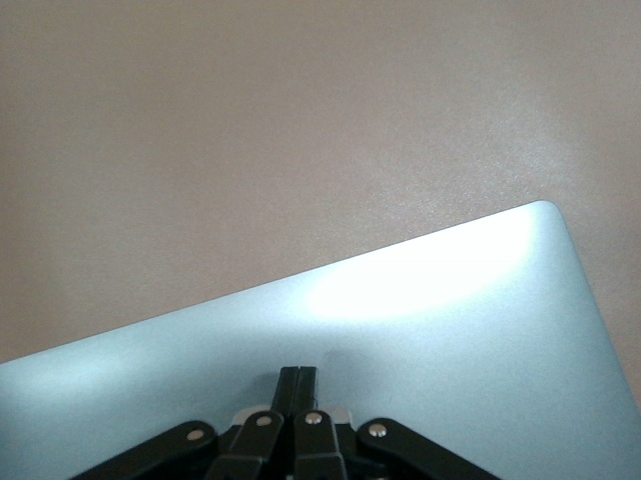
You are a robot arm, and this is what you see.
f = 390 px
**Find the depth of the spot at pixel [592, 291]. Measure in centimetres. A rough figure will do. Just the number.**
20

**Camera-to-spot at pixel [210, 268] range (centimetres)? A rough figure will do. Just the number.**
20

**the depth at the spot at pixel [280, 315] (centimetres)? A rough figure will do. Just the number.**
19

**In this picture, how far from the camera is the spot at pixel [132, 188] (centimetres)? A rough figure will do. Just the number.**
21

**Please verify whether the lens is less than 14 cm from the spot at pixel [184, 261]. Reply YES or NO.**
NO

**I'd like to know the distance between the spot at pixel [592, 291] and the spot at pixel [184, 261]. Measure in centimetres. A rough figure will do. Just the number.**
22

